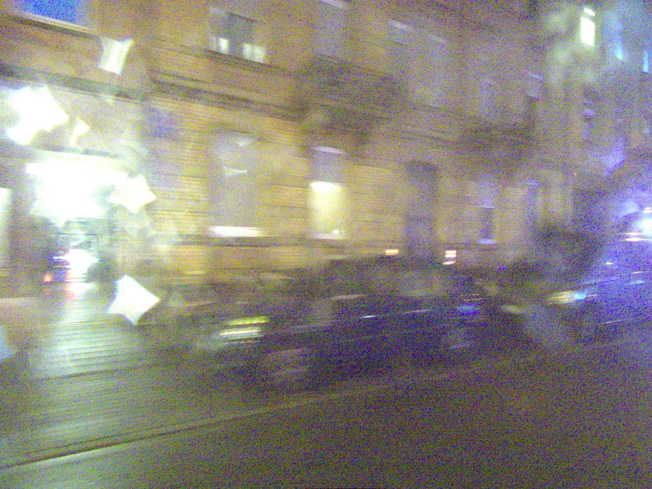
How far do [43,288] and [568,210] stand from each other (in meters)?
15.4

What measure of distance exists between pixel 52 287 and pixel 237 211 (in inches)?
145

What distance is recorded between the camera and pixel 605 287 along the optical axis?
269 inches

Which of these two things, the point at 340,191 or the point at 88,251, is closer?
the point at 340,191

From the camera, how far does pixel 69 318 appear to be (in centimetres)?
759

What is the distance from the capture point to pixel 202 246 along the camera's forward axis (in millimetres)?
8339

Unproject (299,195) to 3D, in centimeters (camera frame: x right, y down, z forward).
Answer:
(-60, -109, 931)

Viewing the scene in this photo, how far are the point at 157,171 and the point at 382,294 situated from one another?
3.59m

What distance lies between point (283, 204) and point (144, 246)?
2.95 metres

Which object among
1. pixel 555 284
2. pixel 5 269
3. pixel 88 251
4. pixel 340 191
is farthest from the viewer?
pixel 88 251

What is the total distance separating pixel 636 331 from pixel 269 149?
823 cm

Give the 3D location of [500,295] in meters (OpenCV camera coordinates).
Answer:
(3.24, 0.91, 7.27)

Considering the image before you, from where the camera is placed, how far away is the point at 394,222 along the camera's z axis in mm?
10537

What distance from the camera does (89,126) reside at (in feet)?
24.1

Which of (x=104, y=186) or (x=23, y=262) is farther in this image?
(x=104, y=186)

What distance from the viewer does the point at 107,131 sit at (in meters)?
7.48

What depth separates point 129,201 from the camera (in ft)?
25.0

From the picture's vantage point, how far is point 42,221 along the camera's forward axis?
779 cm

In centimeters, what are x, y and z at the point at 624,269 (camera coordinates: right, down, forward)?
(566, 45, 728)

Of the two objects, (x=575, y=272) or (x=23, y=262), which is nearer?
(x=575, y=272)

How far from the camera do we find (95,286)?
13.7 meters

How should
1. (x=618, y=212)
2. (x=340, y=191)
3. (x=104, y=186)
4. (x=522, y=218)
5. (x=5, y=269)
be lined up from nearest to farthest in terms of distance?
(x=5, y=269) → (x=340, y=191) → (x=522, y=218) → (x=618, y=212) → (x=104, y=186)

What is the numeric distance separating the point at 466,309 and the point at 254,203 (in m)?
5.31
